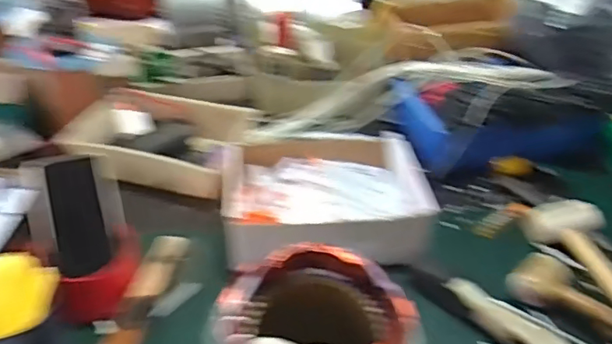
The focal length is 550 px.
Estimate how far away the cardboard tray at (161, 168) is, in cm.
83.6
